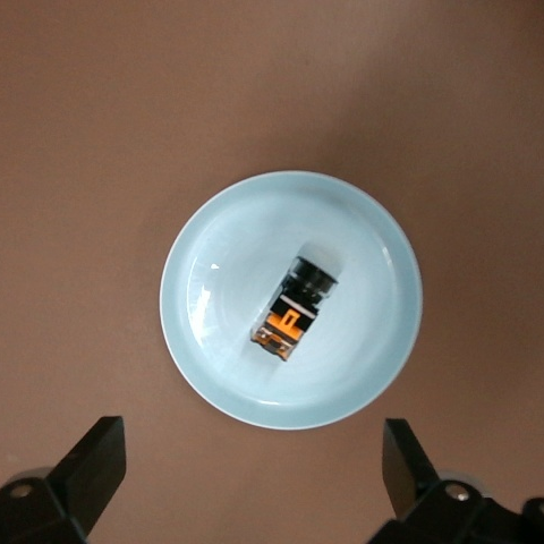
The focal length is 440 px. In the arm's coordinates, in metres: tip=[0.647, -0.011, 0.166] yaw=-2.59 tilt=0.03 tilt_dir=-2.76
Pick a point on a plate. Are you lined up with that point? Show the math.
Plate: at (223, 262)
Where the gripper would land: (261, 349)
Offset right in the image ≈ -0.026 m
Offset up in the image ≈ 0.058 m
Image right, in the arm's axes = (cos(yaw), sin(yaw)) = (cos(-2.59), sin(-2.59)) = (-0.852, -0.524)
Image up, in the arm's axes = (-sin(yaw), cos(yaw)) = (0.524, -0.852)
Move = offset right × image right + offset up × image up = -0.026 × (-0.852, -0.524) + 0.058 × (0.524, -0.852) = (0.053, -0.036) m
Target = tip + move = (0.647, -0.011) + (0.053, -0.036) = (0.700, -0.047) m
Distance to move = √(0.053² + (-0.036)²) = 0.064 m
Lined up (within 0.02 m)? 0.064 ≥ 0.02, so no
